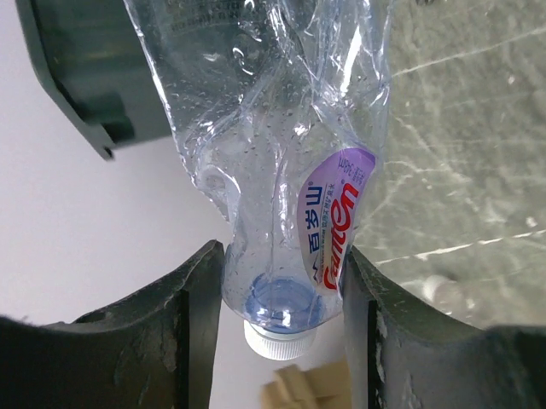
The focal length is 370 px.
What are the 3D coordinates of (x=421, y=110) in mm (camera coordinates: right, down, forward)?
(154, -97, 369)

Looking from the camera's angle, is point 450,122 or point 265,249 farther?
point 450,122

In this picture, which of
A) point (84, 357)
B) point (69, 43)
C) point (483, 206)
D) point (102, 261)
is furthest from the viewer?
point (102, 261)

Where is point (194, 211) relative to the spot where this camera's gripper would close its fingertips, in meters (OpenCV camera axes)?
(-0.147, -0.005, 0.542)

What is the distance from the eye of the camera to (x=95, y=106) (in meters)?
0.410

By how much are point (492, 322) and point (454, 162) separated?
16.1 cm

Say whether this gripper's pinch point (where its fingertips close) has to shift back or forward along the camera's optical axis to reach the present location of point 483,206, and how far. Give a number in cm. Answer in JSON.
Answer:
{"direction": "forward", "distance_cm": 17.0}

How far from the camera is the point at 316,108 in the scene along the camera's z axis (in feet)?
0.339

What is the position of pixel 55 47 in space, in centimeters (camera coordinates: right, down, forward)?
(-19.2, -14.0, 34.1)

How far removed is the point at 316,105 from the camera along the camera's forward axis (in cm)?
10.3

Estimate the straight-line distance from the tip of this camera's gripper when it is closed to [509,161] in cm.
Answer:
23.3

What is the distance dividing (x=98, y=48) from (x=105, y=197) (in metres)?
0.374

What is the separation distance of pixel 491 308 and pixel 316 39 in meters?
0.342

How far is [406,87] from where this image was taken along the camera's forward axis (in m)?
0.385

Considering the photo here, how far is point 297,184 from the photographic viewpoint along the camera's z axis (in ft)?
0.354

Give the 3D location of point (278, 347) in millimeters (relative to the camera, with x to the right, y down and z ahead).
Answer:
(2, 52, 132)

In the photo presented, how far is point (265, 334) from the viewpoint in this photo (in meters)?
0.128

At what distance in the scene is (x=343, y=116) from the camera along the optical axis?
0.342 feet

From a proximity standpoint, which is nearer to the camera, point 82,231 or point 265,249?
point 265,249

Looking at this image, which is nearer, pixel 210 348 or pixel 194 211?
pixel 210 348

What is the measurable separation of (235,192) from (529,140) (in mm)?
255

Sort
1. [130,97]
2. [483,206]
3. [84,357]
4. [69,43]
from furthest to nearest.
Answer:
[130,97], [69,43], [483,206], [84,357]

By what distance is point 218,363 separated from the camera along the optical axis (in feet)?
2.102

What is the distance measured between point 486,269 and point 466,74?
18.0 cm

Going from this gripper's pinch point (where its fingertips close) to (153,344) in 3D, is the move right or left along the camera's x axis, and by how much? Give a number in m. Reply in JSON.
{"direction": "left", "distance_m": 0.027}

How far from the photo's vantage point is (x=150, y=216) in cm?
67.8

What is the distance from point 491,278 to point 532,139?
138 mm
